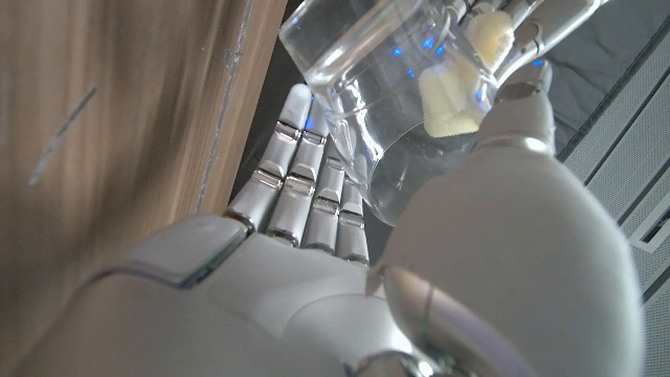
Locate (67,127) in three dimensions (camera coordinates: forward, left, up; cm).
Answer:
(8.1, 9.5, 2.2)

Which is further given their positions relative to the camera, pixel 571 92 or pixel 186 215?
pixel 571 92

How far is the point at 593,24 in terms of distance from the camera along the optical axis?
1.810 feet

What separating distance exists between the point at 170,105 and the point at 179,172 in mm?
66

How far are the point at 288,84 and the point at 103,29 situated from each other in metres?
0.433

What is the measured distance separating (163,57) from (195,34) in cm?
3.6

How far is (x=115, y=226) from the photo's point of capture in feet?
0.431

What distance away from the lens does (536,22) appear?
0.136 metres

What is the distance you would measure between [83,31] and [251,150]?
454 millimetres

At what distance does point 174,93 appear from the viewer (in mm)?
146

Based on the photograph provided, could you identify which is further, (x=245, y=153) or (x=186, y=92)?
(x=245, y=153)

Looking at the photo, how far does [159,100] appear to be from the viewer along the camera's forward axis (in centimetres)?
13.2

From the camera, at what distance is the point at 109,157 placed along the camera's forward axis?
0.107m

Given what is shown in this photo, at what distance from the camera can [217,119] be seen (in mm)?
250

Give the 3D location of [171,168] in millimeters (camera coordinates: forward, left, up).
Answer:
(178, 128, 20)

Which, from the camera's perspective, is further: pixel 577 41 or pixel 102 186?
pixel 577 41

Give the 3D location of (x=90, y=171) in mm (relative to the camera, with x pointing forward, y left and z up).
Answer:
(99, 106, 10)

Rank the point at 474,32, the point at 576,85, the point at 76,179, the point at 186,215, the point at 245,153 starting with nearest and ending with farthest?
the point at 76,179 < the point at 474,32 < the point at 186,215 < the point at 245,153 < the point at 576,85

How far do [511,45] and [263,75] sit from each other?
41.6 centimetres

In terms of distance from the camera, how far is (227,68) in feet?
0.755

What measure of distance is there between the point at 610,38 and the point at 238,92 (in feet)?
2.894

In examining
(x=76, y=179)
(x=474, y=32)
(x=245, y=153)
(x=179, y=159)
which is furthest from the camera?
(x=245, y=153)

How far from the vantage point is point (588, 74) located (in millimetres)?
609
